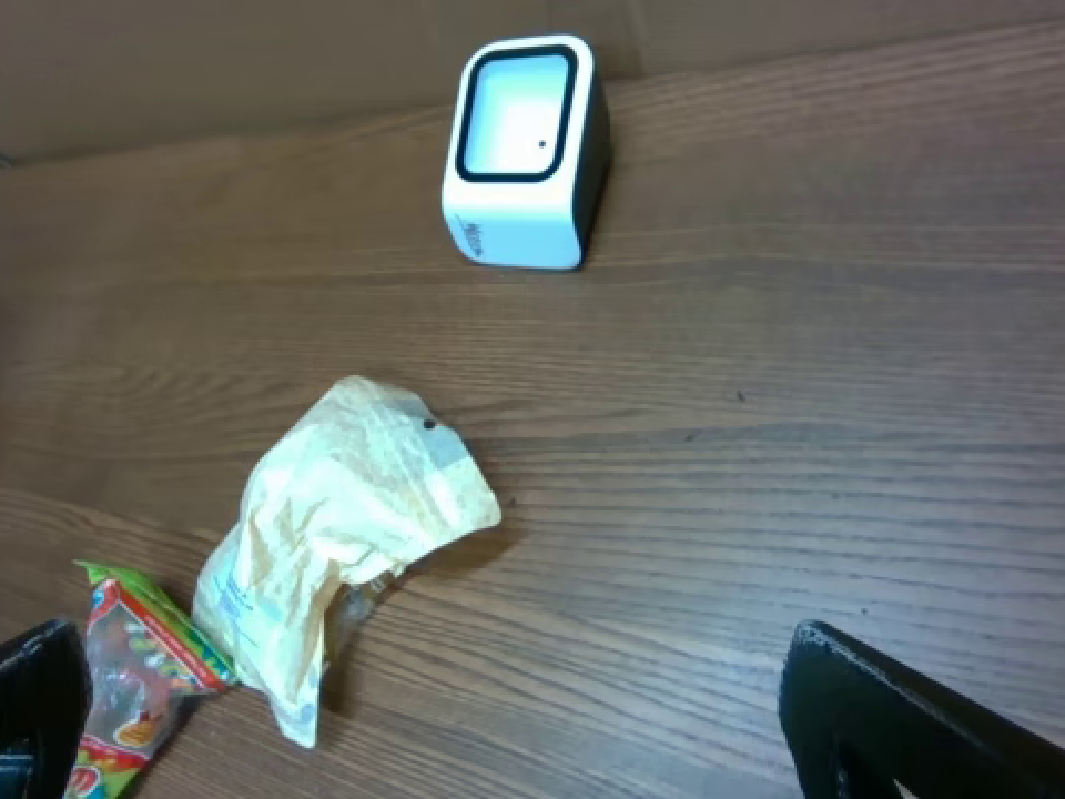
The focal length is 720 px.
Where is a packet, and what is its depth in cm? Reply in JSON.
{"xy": [364, 489], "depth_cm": 39.7}
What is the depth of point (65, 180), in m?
0.81
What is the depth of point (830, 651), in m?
0.08
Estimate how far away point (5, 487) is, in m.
0.63
